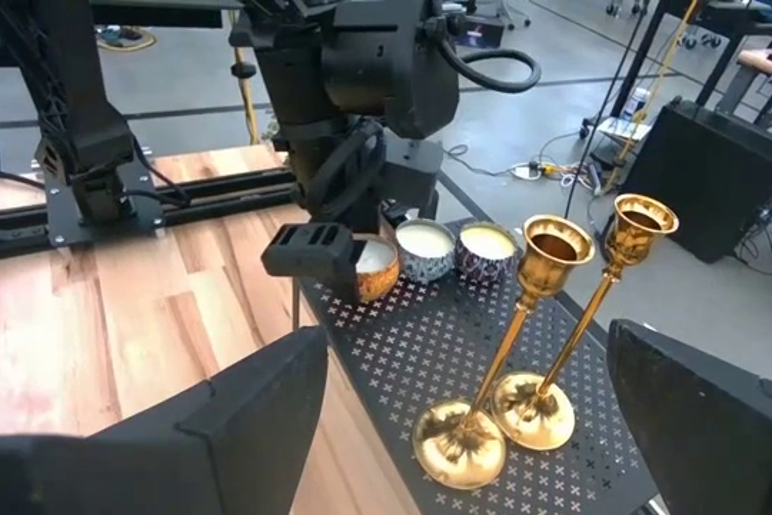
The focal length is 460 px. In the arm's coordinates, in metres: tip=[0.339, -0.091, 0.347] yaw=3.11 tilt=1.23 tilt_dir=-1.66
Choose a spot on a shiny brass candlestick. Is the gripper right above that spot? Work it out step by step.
Shiny brass candlestick: at (532, 405)
Spot straight below the gripper: below the picture
Gap right in the picture ~ 0.102 m
Gap up in the picture ~ 0.123 m
Picture right, in the arm's axes = (cos(yaw), sin(yaw)) = (cos(3.11), sin(3.11)) = (-1.000, 0.032)
Picture up, in the arm's axes = (-sin(yaw), cos(yaw)) = (-0.032, -1.000)
Move = gap right * picture right + gap up * picture up = 0.102 * (-1.000, 0.032) + 0.123 * (-0.032, -1.000) = (-0.106, -0.120) m
Goal = tip + move = (0.339, -0.091) + (-0.106, -0.120) = (0.233, -0.211) m
Length of the move = sqrt((-0.106)**2 + (-0.120)**2) = 0.160 m
Lined up (within 0.02 m)? 0.160 >= 0.02, so no
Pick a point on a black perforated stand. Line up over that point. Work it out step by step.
Black perforated stand: at (413, 341)
Spot straight below the gripper: below the picture
Gap right in the picture ~ 0.013 m
Gap up in the picture ~ 0.186 m
Picture right, in the arm's axes = (cos(yaw), sin(yaw)) = (cos(3.11), sin(3.11)) = (-1.000, 0.032)
Picture up, in the arm's axes = (-sin(yaw), cos(yaw)) = (-0.032, -1.000)
Move = gap right * picture right + gap up * picture up = 0.013 * (-1.000, 0.032) + 0.186 * (-0.032, -1.000) = (-0.019, -0.186) m
Goal = tip + move = (0.339, -0.091) + (-0.019, -0.186) = (0.320, -0.277) m
Length of the move = sqrt((-0.019)**2 + (-0.186)**2) = 0.187 m
Already lined up (within 0.02 m)? 0.187 >= 0.02, so no
